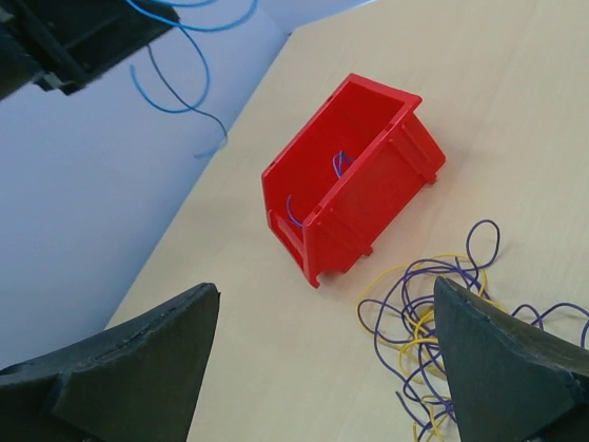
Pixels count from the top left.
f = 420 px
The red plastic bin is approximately 131 mm in width.
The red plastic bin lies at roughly 446 mm from the camera.
